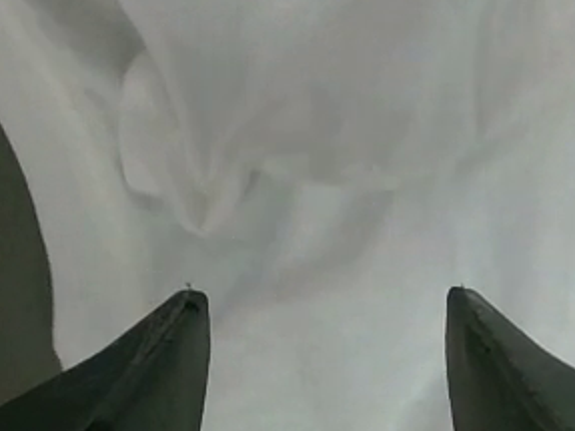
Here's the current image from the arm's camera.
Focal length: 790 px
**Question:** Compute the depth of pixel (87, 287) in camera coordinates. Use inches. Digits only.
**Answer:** 8.7

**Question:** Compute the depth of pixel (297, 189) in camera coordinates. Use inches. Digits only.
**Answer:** 8.2

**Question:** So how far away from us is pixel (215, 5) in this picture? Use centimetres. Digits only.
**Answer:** 19.6

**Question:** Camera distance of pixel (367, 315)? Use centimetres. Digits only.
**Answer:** 21.4

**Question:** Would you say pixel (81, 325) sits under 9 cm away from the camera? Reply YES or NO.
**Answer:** NO.

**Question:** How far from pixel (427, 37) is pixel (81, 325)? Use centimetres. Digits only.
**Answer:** 12.5

